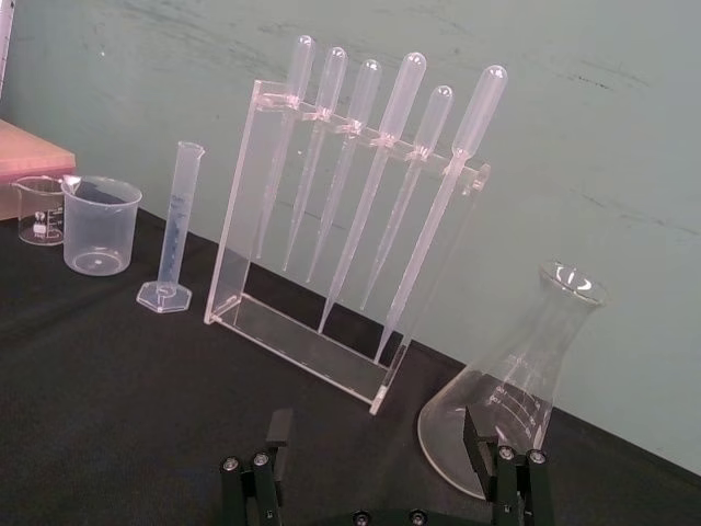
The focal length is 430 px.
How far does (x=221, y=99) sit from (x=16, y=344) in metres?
0.53

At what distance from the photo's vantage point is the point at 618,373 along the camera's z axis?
0.59 meters

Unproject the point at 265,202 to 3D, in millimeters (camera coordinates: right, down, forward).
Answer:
(-65, -49, 313)

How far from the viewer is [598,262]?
55.9 cm

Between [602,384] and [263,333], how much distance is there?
0.51 metres

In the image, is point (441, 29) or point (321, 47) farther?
point (321, 47)

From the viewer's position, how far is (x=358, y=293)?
0.67 meters

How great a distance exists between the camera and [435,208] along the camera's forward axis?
10.40 inches

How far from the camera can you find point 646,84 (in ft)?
1.58

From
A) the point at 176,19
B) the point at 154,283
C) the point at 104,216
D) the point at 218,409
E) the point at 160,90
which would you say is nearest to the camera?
the point at 218,409

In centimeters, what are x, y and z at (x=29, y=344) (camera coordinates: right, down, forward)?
(-20.8, 4.8, 27.3)

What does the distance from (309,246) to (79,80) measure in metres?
0.54

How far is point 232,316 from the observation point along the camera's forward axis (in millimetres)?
355

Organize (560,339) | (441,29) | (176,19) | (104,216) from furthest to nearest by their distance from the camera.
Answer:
(176,19) > (441,29) > (104,216) > (560,339)

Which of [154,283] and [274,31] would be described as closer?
[154,283]

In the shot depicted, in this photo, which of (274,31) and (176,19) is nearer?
(274,31)

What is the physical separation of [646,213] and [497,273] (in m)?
0.19

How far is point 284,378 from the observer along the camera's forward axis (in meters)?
0.32

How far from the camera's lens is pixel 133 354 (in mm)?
294

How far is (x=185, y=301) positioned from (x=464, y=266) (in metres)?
0.40

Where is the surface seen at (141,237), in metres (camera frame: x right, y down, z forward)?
(-0.212, -0.033, 0.428)

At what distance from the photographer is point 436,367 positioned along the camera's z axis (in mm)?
389

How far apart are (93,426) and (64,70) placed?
802mm
